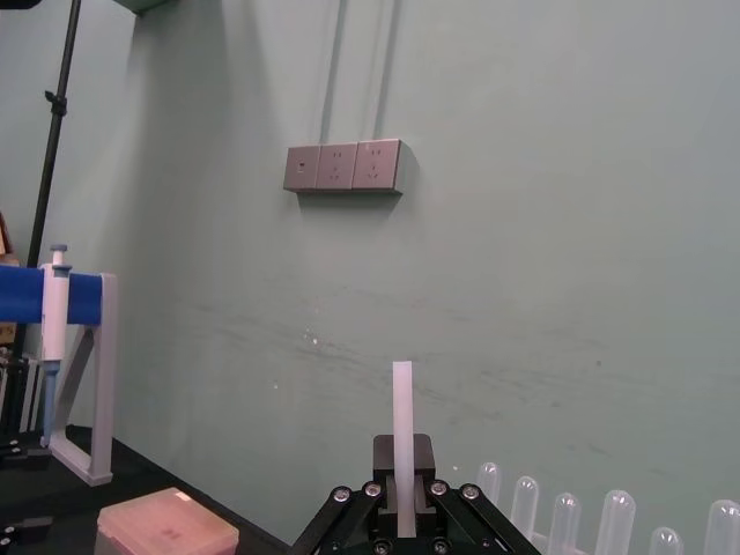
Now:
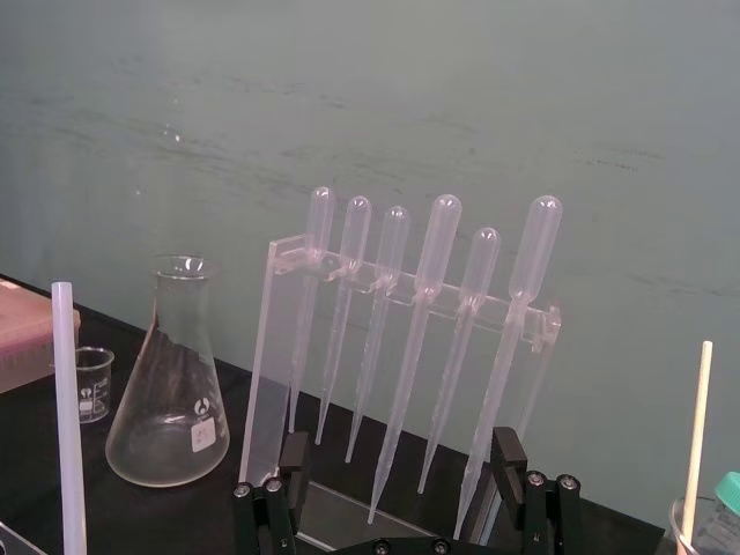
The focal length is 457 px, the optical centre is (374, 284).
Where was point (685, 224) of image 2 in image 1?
out of view
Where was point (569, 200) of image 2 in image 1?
[717, 417]
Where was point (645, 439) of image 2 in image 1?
out of view
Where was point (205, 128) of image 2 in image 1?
[339, 334]
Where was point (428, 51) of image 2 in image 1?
[545, 272]
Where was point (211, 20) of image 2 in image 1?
[351, 248]
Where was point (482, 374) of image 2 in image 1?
out of view
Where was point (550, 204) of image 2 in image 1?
[733, 510]
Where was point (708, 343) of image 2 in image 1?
out of view
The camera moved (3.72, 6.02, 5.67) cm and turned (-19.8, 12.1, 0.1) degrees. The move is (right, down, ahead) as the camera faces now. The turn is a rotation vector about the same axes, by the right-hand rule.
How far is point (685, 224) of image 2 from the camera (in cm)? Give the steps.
Same point in image 1: out of view, so can't triangulate
Depth ≈ 53.9 cm
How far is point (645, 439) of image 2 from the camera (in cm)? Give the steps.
Same point in image 1: out of view, so can't triangulate
Depth ≈ 60.6 cm
